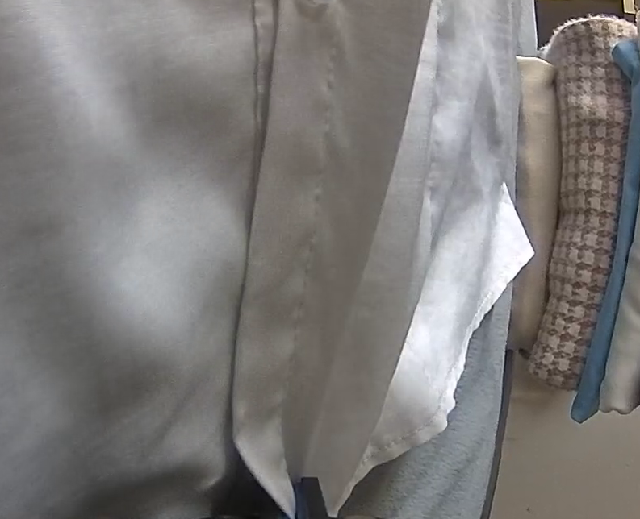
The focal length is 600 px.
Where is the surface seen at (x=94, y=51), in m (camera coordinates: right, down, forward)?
(-0.027, -0.027, 0.068)

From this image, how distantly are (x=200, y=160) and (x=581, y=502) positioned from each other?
5.292 feet

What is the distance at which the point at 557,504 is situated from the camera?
140.8 cm

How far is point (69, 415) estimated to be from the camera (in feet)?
0.248

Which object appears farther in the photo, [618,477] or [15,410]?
[618,477]

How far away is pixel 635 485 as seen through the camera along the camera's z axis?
1343 millimetres

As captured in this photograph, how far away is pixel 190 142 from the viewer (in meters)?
0.089

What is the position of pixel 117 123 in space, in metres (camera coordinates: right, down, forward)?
(-0.026, -0.018, 0.073)

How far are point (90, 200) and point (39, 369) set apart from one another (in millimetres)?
22

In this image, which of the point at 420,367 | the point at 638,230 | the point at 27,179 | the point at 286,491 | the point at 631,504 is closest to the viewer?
the point at 27,179

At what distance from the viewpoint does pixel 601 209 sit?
414 millimetres

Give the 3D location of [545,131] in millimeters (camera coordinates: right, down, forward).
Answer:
(180, -107, 451)

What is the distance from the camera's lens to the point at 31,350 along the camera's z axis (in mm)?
67

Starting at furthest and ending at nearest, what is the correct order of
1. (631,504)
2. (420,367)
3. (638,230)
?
(631,504) > (638,230) > (420,367)

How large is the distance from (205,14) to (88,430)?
0.065m

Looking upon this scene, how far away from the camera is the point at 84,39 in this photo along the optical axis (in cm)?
6.6

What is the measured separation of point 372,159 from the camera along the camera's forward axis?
4.77 inches

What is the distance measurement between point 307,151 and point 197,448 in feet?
0.196

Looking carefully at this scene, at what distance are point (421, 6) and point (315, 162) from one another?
0.041 metres

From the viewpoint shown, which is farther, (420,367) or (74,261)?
(420,367)

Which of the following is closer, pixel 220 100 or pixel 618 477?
pixel 220 100

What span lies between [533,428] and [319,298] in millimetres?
1494

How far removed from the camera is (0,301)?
0.060 m
